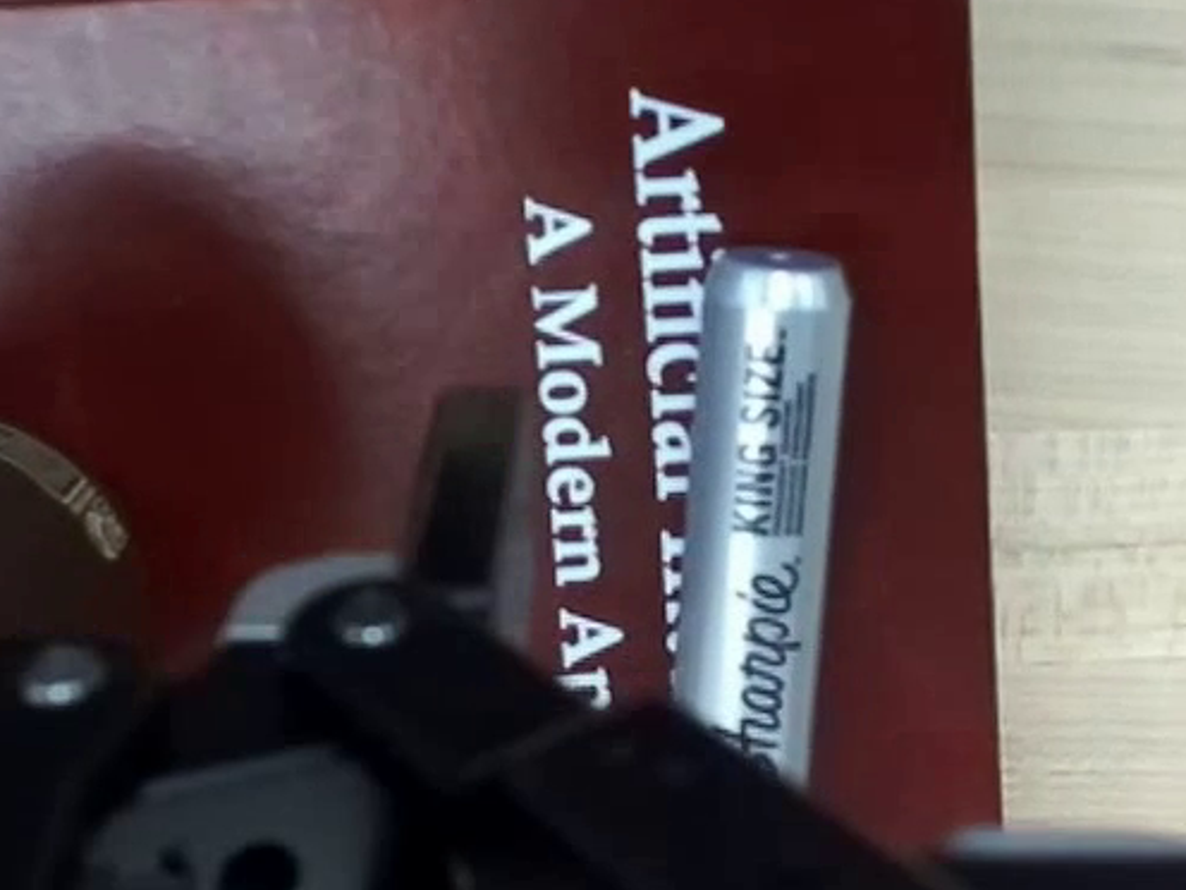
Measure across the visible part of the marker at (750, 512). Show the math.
True span ≈ 1.9 cm
Opposite edges: (692, 507), (830, 520)
Span in the image = √((830 - 692)² + (520 - 507)²) = 139 px
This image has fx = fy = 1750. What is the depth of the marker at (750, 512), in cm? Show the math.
Depth = focal length × true span / span in the image = 1750 × 1.9 / 139 = 23.9 cm
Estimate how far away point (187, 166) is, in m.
0.249
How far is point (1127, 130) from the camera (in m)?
0.289
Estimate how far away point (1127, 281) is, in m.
0.294
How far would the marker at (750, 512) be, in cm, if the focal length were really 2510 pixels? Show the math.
Depth = focal length × true span / span in the image = 2510 × 1.9 / 139 = 34.3 cm
